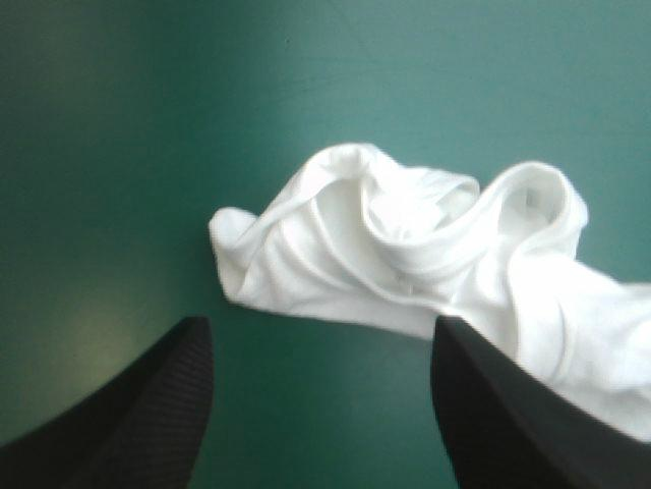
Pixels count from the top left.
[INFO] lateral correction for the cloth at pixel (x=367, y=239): right
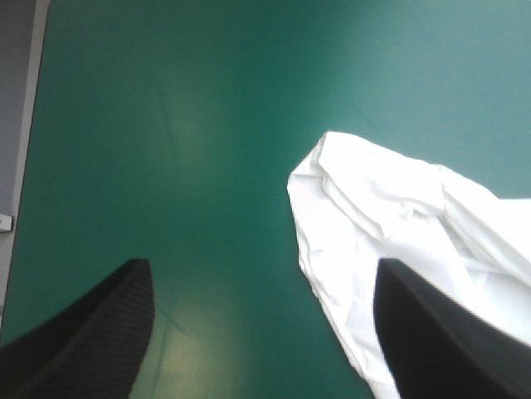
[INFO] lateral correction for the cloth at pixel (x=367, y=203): right
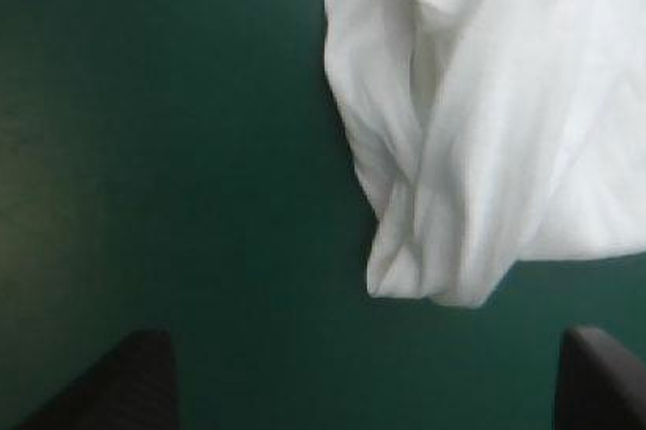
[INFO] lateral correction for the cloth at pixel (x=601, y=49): right
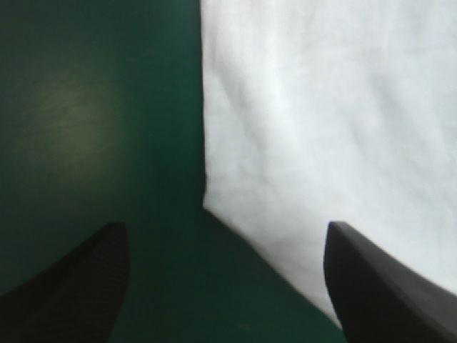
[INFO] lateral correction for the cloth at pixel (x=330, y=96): right
